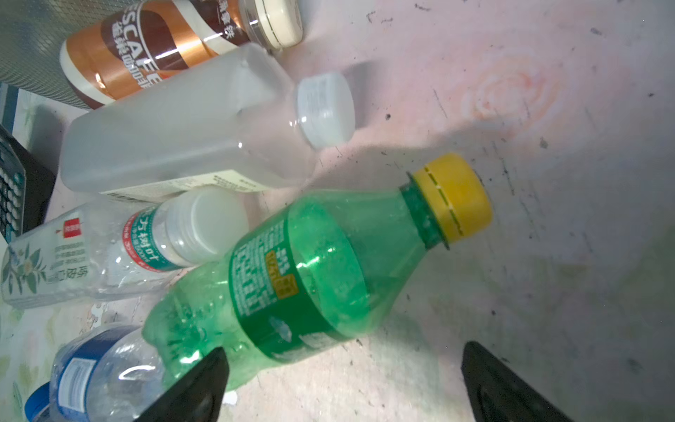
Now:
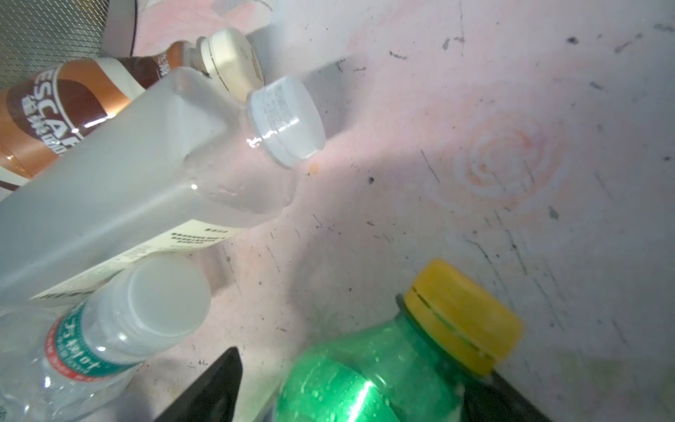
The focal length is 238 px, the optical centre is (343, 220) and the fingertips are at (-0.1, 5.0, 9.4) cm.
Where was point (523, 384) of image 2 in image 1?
[500, 286]
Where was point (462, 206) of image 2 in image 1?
[465, 138]
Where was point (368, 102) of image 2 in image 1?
[392, 49]
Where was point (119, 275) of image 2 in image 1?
[185, 194]
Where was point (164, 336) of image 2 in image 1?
[209, 251]
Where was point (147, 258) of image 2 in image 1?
[206, 187]
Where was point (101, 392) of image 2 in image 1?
[151, 282]
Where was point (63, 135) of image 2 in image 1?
[138, 56]
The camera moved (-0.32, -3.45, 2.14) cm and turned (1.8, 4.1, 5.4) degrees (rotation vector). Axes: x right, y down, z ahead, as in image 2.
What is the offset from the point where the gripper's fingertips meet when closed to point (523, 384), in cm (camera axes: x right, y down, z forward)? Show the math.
Same point in image 1: (500, 286)
Lens distortion: small
With the camera's turn undone = (500, 286) rotated by (-1.8, -4.1, -5.4) degrees = (483, 277)
Disparity in y = 277 - 384 = -107 px
Pixels from centre = 277 - 220 = 57 px
Depth = (focal length * move down - pixels from centre * move ahead) / disparity = (238 * (-3.45) - 57 * 2.14) / (-107) = (-821.1 - 121.98) / (-107) = -943.08 / (-107) = 8.8 cm
Right of the camera ≈ 6.7 cm
Down from the camera ≈ 5.7 cm
Offset = (right, down, depth) - fingertips = (6.7, 5.7, 8.8) - (-0.1, 5.0, 9.4) = (6.8, 0.7, -0.6) cm
Between the fingers? no
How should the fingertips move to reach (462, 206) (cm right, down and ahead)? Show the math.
Same point in image 1: (465, 138)
Lens distortion: small
With the camera's turn undone = (465, 138) rotated by (-1.8, -4.1, -5.4) degrees = (436, 139)
Disparity in y = 139 - 206 = -67 px
Pixels from centre = 139 - 220 = -81 px
Depth = (focal length * move down - pixels from centre * move ahead) / disparity = (238 * (-3.45) - (-81) * 2.14) / (-67) = (-821.1 - (-173.34)) / (-67) = -647.76 / (-67) = 9.7 cm
Right of the camera = (x - centre x) * depth / focal length = (462 - 343) * 9.7 / 238 = 4.8 cm
Down from the camera = (y - centre y) * depth / focal length = (206 - 220) * 9.7 / 238 = -0.6 cm
Offset = (right, down, depth) - fingertips = (4.8, -0.6, 9.7) - (-0.1, 5.0, 9.4) = (4.9, -5.6, 0.3) cm
Between the fingers? no
